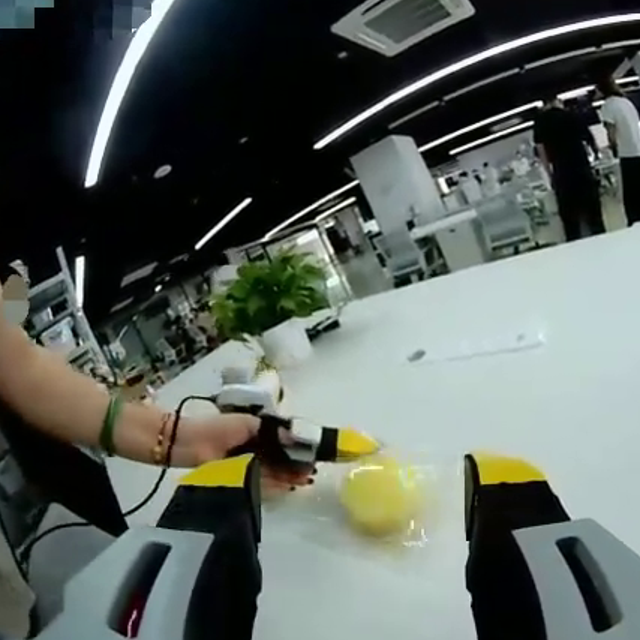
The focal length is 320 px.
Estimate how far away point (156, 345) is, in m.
5.01
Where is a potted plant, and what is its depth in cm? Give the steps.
Position in the image: (278, 291)
Opposite edges: (255, 337), (302, 255)
Span in pixels = sqrt((302 - 255)^2 + (337 - 255)^2) = 95 px
Physical span: about 27.8 cm
Distance = focal length * physical span / span in pixels = 320 * 27.8 / 95 = 93.6 cm
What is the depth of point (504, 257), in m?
3.03
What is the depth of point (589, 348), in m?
0.37
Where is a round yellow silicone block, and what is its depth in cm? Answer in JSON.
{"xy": [378, 493], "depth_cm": 28.1}
